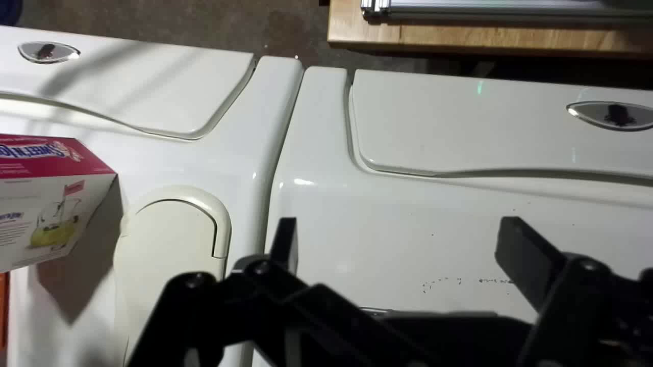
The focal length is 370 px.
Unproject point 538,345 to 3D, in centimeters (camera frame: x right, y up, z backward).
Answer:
(4.2, -3.2, -7.5)

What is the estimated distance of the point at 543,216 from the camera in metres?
0.384

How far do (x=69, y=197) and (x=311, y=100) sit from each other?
289mm

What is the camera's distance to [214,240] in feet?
1.359

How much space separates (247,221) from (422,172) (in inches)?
7.87

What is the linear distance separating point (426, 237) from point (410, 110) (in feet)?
0.484

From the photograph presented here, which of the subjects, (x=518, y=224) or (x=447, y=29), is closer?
(x=518, y=224)

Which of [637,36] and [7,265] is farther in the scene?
[637,36]

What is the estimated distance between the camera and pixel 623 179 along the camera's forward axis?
1.274ft

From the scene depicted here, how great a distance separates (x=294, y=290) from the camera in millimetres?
102

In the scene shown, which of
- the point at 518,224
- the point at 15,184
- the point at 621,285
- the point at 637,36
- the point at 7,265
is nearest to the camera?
the point at 621,285

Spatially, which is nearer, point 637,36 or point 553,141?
point 553,141

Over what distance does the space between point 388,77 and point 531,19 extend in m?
0.197

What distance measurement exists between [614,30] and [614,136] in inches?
6.29

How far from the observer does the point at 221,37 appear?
50.09 inches

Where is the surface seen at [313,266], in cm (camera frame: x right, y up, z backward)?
(-1.7, -8.9, -40.8)

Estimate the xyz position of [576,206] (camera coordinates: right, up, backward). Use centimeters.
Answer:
(25.3, -2.2, -38.3)

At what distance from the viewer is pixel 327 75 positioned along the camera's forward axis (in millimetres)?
488

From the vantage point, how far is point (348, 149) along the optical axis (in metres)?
0.429

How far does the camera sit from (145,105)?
461 mm

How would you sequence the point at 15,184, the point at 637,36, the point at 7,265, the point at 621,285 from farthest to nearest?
the point at 637,36
the point at 7,265
the point at 15,184
the point at 621,285

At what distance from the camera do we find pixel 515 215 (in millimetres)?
387

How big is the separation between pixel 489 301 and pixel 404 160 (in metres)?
0.169
